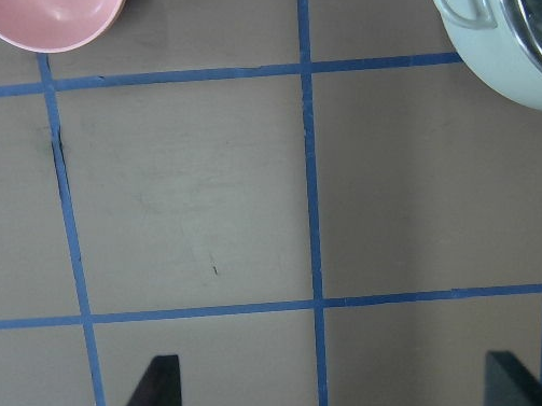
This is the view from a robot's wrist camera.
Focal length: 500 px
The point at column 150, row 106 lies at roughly 18.4 in from the camera.
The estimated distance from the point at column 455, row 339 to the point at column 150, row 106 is 15.3 in.
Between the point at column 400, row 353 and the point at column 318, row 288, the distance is 4.5 in.
